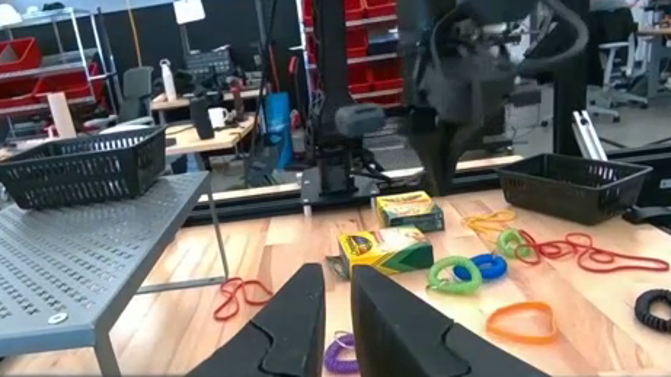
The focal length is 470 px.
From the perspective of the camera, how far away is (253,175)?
2.656m

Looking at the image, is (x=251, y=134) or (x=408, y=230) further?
(x=251, y=134)

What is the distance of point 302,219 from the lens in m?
0.743

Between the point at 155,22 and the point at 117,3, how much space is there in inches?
15.14

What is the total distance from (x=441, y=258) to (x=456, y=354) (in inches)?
20.21

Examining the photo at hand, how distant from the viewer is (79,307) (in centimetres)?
24.5

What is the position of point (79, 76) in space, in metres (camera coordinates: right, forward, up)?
(-2.166, 3.842, 0.950)

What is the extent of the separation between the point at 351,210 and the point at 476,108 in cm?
39.0

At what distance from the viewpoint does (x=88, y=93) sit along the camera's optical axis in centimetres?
358.2

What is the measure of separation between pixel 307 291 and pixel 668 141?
94.3cm

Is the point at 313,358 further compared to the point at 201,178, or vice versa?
the point at 201,178

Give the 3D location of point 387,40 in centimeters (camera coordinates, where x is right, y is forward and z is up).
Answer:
(40.9, 384.2, 117.8)

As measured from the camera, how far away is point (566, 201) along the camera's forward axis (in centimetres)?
62.2

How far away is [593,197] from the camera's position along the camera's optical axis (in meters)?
0.589

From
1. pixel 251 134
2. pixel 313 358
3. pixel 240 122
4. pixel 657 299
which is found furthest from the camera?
pixel 251 134

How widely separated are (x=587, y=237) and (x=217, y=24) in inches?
155.01

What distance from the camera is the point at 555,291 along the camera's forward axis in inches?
18.40

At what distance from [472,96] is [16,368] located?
1.607 ft

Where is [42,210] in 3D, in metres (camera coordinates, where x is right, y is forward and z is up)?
(-0.289, 0.441, -0.021)

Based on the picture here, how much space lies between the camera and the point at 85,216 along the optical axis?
0.412 meters

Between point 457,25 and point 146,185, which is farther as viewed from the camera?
point 146,185

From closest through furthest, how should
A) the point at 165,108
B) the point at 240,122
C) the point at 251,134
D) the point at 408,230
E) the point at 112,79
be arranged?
the point at 408,230
the point at 240,122
the point at 251,134
the point at 165,108
the point at 112,79

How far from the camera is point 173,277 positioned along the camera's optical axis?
0.593 meters
